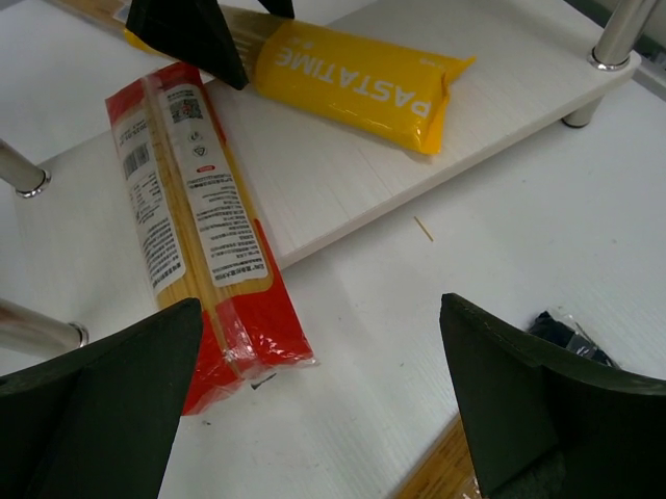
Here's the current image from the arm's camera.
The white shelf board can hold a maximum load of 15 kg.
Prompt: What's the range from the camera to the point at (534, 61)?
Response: 0.33 metres.

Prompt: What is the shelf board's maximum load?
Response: 15 kg

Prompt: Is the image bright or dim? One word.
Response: Dim

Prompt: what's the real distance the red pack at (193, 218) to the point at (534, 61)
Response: 0.29 metres.

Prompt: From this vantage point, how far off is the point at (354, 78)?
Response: 0.31 metres.

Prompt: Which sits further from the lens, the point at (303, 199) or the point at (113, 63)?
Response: The point at (113, 63).

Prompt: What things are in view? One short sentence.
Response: Pasta packages, a white shelf with metal posts, a dark crinkled packet and black gripper fingers are in view.

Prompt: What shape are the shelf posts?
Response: Round cylinders

